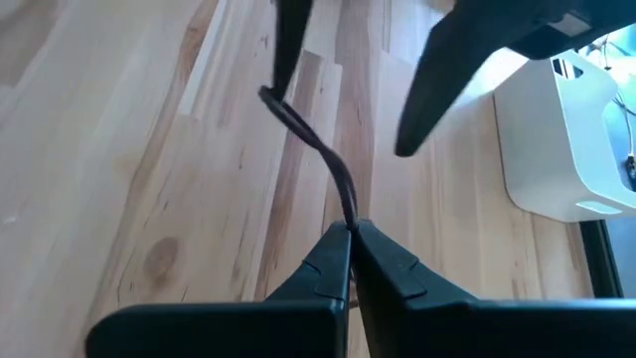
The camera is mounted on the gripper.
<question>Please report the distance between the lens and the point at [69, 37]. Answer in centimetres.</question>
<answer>23 cm</answer>
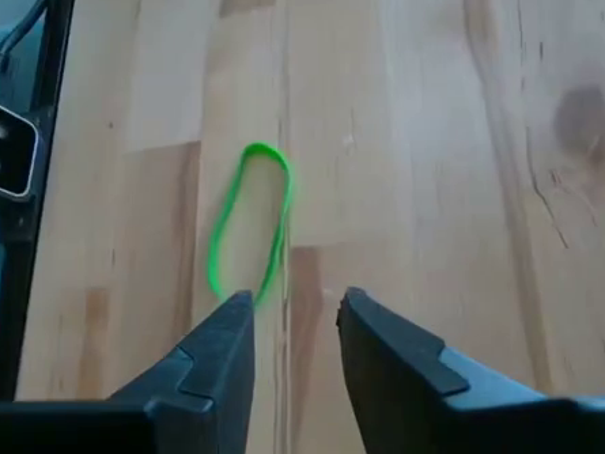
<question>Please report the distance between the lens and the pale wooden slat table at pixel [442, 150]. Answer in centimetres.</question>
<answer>18 cm</answer>
